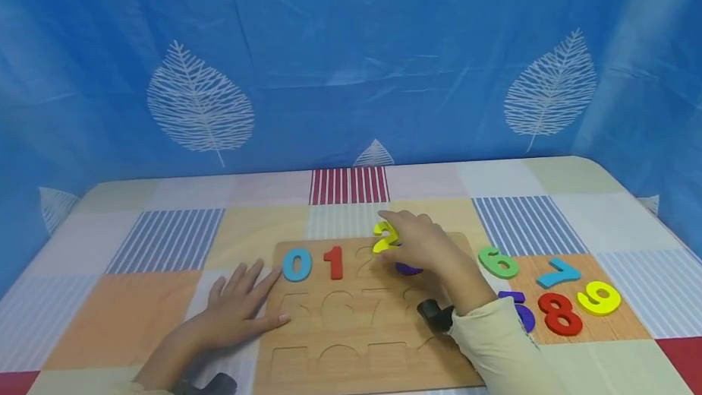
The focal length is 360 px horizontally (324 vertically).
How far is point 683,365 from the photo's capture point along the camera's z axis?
409mm

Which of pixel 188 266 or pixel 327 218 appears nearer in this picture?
pixel 188 266

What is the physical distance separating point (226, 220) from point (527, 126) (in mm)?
602

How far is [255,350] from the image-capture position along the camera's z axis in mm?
441

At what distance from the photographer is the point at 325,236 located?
578 millimetres

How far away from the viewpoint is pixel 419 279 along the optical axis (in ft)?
1.663

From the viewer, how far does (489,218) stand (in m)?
0.594

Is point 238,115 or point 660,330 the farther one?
point 238,115

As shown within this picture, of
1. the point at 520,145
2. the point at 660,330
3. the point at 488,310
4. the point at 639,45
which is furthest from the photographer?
the point at 520,145

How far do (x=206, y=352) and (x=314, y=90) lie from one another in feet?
1.471

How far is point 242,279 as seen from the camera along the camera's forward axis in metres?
0.504

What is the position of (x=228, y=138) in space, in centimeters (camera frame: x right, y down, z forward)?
(-22.1, -11.9, 64.5)

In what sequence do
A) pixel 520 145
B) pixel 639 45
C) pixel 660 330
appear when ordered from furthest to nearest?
pixel 520 145 → pixel 639 45 → pixel 660 330

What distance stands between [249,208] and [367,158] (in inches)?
9.92

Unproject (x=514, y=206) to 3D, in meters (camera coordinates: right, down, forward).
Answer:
(0.286, 0.018, 0.618)

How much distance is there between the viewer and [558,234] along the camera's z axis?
0.569 metres

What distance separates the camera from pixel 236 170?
697 mm

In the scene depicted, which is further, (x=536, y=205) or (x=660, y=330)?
(x=536, y=205)

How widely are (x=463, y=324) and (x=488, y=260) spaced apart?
7.63 inches

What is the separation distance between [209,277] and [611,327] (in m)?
0.536

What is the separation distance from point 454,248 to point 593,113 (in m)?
0.494

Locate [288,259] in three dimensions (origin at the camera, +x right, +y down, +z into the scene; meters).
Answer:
(-0.092, 0.101, 0.535)

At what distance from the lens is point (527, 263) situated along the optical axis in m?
0.525
